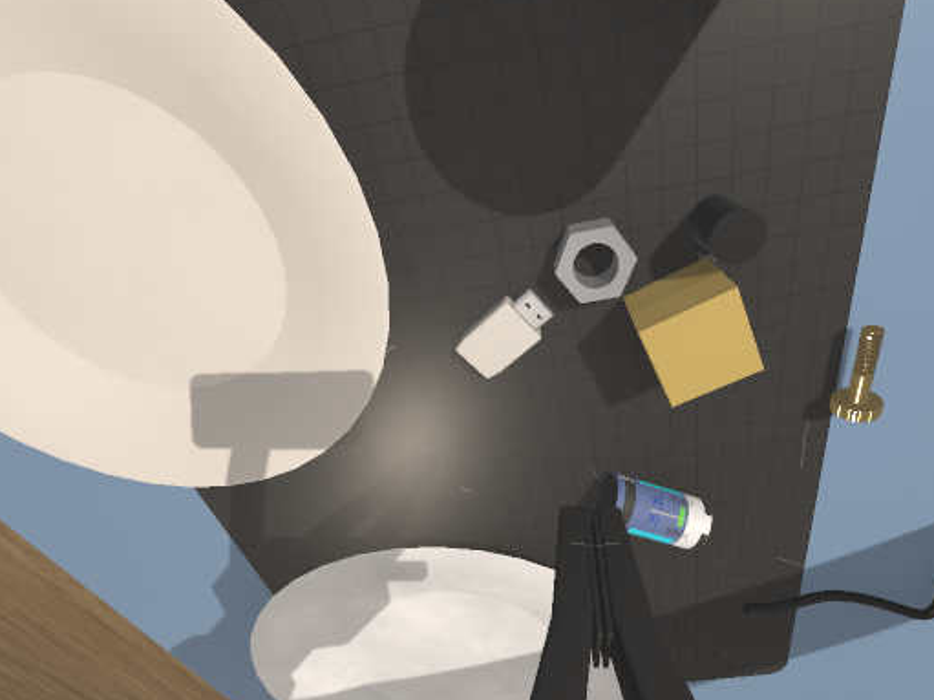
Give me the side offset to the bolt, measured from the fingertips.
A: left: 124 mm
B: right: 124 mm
B
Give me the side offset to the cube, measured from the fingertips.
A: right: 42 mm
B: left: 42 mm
A
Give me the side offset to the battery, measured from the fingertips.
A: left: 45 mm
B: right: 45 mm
B
